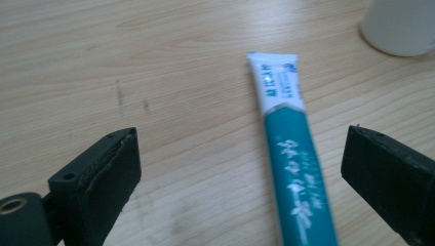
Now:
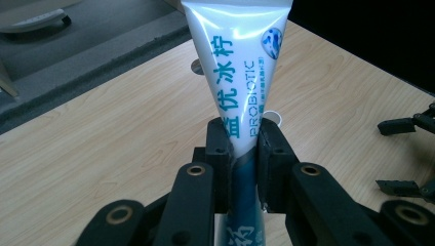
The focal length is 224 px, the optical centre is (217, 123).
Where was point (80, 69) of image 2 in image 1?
out of view
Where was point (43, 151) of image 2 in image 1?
out of view
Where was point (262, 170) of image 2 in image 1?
on the gripper
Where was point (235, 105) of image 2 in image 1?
moved
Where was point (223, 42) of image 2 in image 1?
moved
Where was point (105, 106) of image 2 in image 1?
out of view
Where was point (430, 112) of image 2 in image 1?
out of view
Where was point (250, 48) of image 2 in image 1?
moved
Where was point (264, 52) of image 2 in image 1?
moved
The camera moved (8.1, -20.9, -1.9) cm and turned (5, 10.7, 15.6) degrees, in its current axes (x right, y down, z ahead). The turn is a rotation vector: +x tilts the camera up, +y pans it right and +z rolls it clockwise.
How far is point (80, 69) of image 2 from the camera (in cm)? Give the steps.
In image 1: out of view, so can't triangulate
Depth by eye: about 131.5 cm
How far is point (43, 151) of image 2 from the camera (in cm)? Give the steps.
In image 1: out of view, so can't triangulate
Depth by eye: about 32.6 cm
